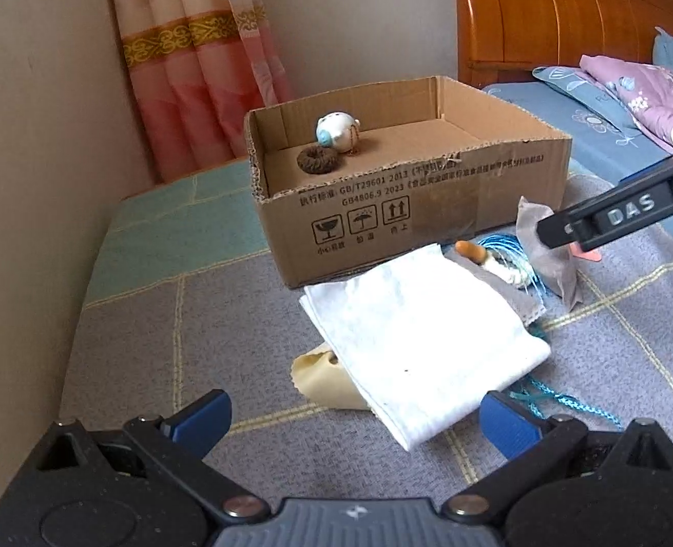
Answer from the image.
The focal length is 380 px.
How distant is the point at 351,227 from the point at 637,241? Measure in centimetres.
26.1 centimetres
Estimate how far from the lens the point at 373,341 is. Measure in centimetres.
18.9 centimetres
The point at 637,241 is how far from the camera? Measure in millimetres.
267 millimetres
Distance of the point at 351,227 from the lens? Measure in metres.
0.257 metres
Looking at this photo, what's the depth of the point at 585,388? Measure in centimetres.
18.3 centimetres
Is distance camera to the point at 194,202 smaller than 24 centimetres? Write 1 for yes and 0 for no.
0
